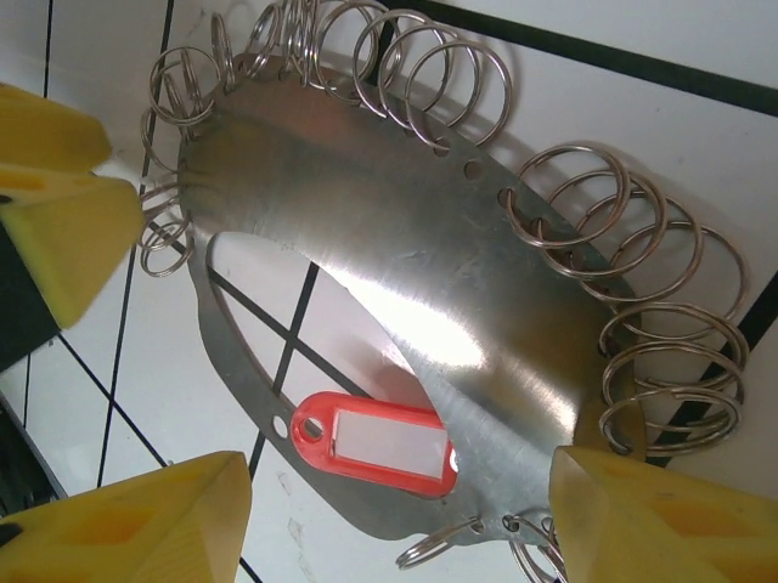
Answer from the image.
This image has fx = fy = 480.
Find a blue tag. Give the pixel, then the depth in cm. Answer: I don't see the blue tag anywhere in the frame.
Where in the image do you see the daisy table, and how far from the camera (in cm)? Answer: I'd need a view that shows the daisy table, and this one doesn't.
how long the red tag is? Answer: 4.7 cm.
